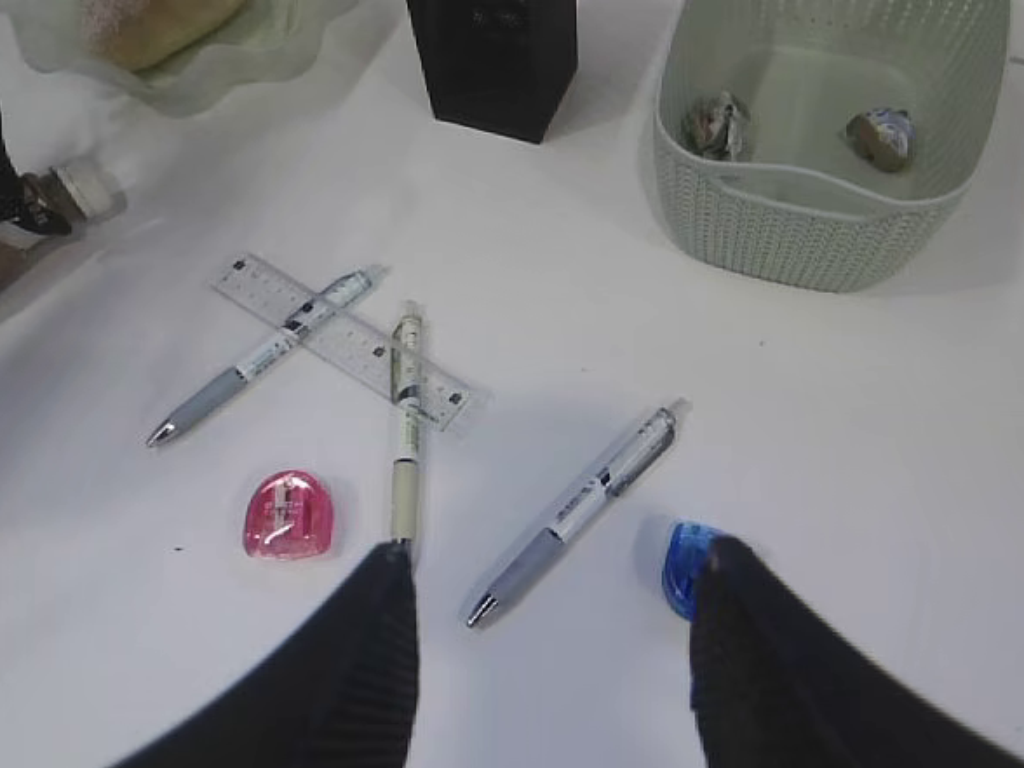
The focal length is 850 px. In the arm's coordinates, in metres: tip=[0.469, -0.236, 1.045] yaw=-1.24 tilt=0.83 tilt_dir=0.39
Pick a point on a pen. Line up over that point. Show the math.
Pen: at (655, 434)
Spot straight below the gripper: (576, 686)
Error right in the image: about 0.042 m
Error up in the image: about 0.115 m
Image right, in the arm's axes = (cos(yaw), sin(yaw)) = (cos(-1.24), sin(-1.24)) = (0.325, -0.946)
Image up, in the arm's axes = (-sin(yaw), cos(yaw)) = (0.946, 0.325)
Move = error right * image right + error up * image up = 0.042 * (0.325, -0.946) + 0.115 * (0.946, 0.325) = (0.122, -0.002) m
Target = tip + move = (0.469, -0.236) + (0.122, -0.002) = (0.591, -0.238) m
Distance to move = sqrt(0.122^2 + (-0.002)^2) = 0.122 m
Lined up already (within 0.02 m)? 0.122 >= 0.02, so no
